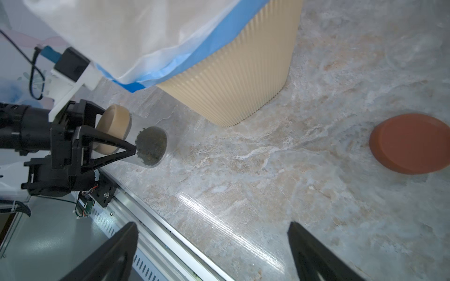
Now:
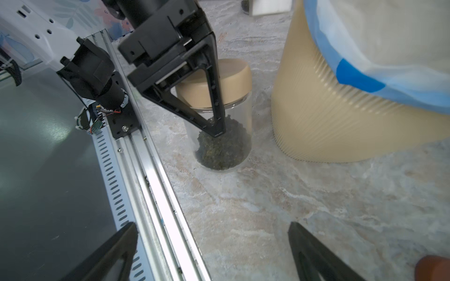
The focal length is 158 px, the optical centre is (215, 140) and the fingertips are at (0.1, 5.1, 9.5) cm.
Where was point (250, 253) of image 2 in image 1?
[236, 226]
